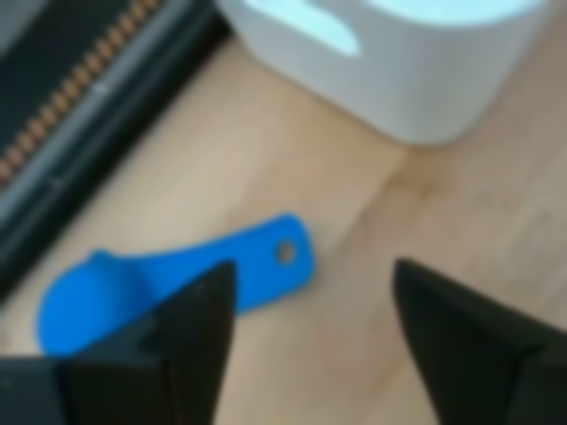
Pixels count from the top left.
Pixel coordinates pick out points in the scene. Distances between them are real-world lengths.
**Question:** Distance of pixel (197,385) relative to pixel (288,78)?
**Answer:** ~5.9 inches

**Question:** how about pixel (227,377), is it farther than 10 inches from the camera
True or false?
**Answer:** false

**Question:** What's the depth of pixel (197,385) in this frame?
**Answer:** ~2.9 inches

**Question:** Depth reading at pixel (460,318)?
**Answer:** ~2.9 inches

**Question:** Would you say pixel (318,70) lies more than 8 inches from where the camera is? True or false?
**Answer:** false

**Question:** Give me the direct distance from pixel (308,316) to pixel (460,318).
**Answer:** ~3.4 inches

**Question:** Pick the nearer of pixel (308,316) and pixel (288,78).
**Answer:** pixel (308,316)

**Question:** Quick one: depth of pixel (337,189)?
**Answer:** ~6.4 inches

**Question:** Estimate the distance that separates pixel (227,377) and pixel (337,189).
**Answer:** ~3.5 inches

